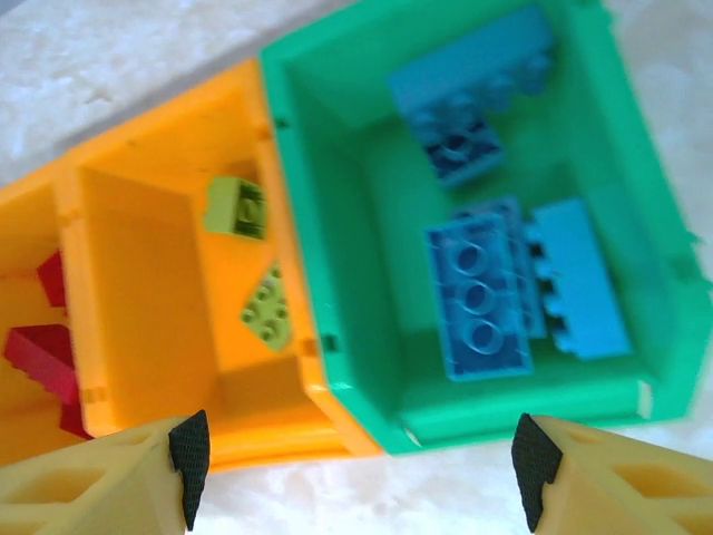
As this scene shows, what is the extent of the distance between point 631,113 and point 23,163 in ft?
1.390

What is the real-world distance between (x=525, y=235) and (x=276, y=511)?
21.0cm

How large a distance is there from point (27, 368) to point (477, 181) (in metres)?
0.280

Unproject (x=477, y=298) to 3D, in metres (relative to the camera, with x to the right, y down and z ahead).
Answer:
(0.050, 0.011, 0.182)

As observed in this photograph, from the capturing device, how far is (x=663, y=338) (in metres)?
0.138

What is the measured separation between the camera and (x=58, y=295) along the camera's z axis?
0.296 m

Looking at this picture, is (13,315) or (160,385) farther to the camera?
(13,315)

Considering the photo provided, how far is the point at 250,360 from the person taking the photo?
265 millimetres

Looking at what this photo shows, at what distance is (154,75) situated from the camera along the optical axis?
30.7cm

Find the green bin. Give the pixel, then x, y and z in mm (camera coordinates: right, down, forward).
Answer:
[334, 323], at (-8, 19, 162)

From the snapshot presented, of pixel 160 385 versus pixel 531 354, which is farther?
pixel 160 385

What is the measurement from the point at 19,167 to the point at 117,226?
0.207 m

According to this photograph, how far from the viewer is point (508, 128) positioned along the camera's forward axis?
0.709ft

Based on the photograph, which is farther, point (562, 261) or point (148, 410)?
point (148, 410)

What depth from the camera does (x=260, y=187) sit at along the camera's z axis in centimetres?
25.2

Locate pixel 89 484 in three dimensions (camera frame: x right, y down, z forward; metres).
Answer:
(-0.043, 0.034, 0.070)

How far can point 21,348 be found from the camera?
0.856 ft

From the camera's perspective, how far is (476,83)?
0.561ft
